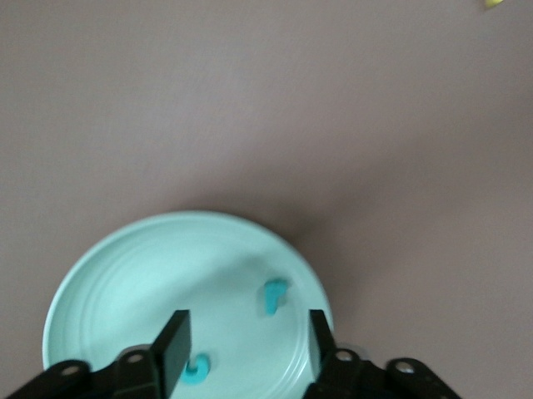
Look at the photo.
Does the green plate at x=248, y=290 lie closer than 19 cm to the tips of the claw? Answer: Yes
